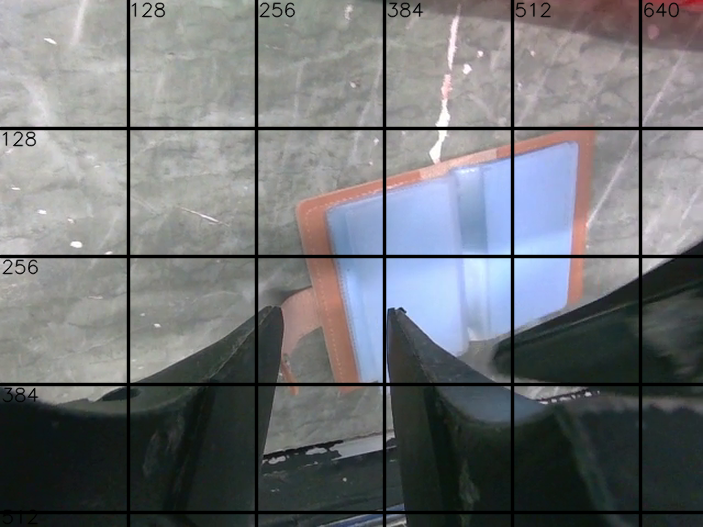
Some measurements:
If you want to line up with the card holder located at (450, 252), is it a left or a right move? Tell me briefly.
Confirmed: right.
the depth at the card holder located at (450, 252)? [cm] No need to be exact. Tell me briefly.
Its depth is about 22 centimeters.
